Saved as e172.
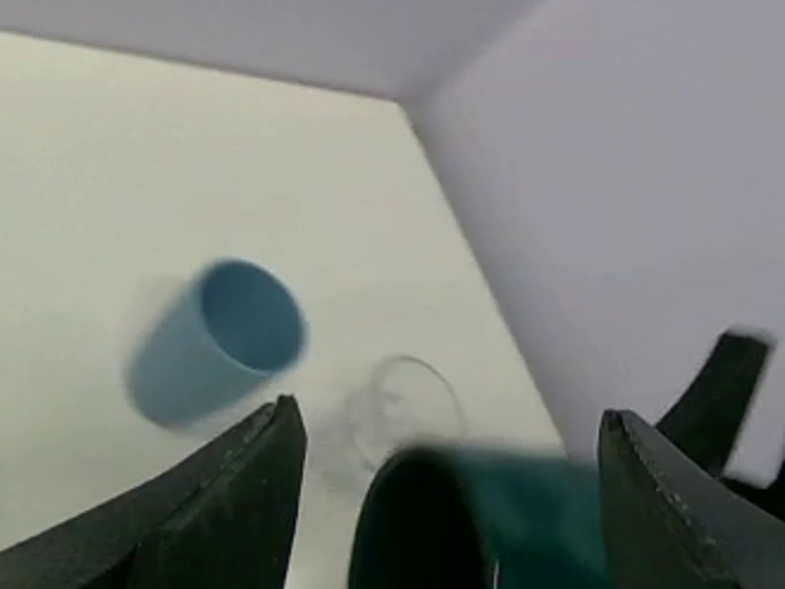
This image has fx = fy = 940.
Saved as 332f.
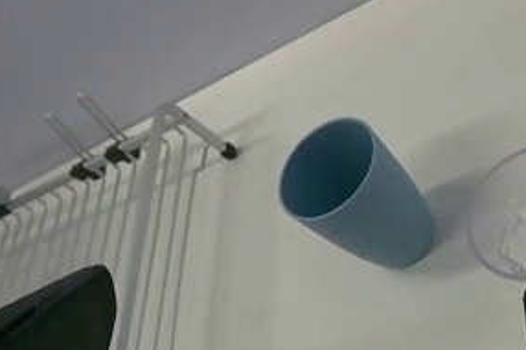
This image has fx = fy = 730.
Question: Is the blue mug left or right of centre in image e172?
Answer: left

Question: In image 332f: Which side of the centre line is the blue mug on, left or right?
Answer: right

